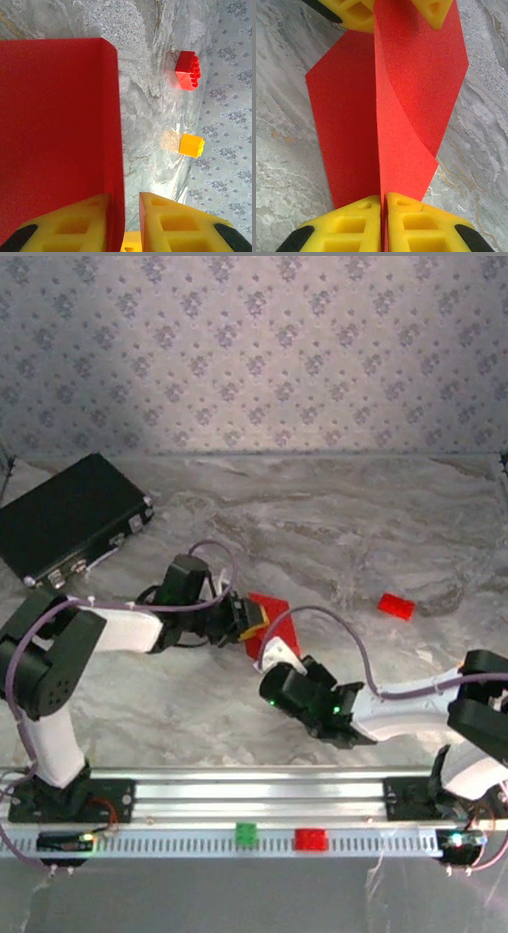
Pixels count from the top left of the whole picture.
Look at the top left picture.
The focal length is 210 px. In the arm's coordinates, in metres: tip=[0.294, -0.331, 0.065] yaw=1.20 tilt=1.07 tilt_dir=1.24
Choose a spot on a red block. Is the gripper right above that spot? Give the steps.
Red block: at (187, 69)
Going straight down, the gripper lands at: (53, 174)
Gap right in the picture ≈ 0.225 m
Gap up in the picture ≈ 0.028 m
Picture right, in the arm's axes = (cos(yaw), sin(yaw)) = (cos(1.20), sin(1.20)) = (0.362, 0.932)
Picture up, in the arm's axes = (-sin(yaw), cos(yaw)) = (-0.932, 0.362)
Move = gap right * picture right + gap up * picture up = 0.225 * (0.362, 0.932) + 0.028 * (-0.932, 0.362) = (0.055, 0.220) m
Goal = tip + move = (0.294, -0.331) + (0.055, 0.220) = (0.349, -0.111) m
Distance to move = sqrt(0.055^2 + 0.220^2) = 0.227 m
Lined up (within 0.02 m)? 0.227 >= 0.02, so no
